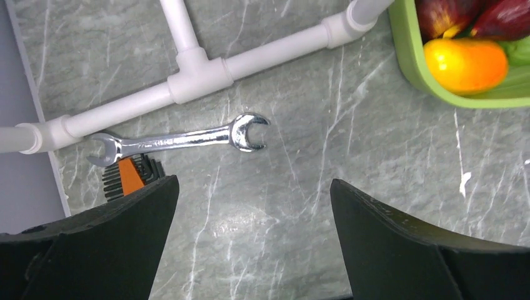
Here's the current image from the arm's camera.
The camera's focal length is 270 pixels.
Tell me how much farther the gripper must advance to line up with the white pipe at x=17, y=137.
9.8cm

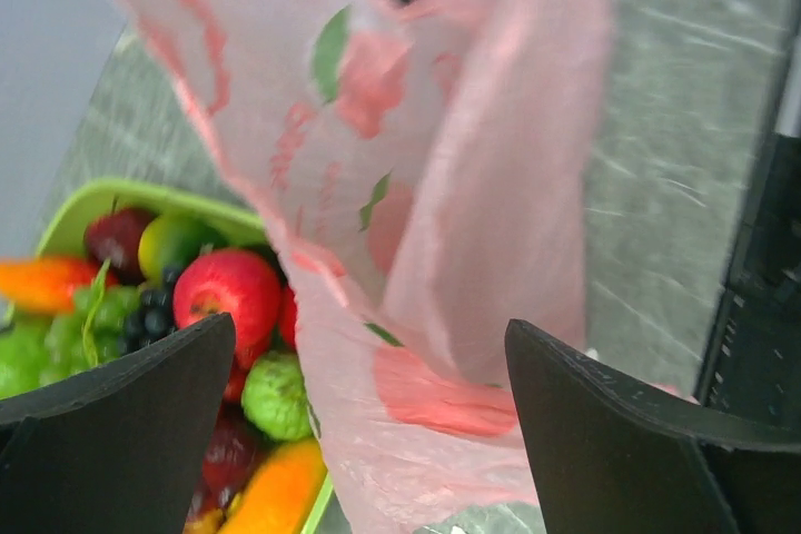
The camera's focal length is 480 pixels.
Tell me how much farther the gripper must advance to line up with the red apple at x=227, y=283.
12.8cm

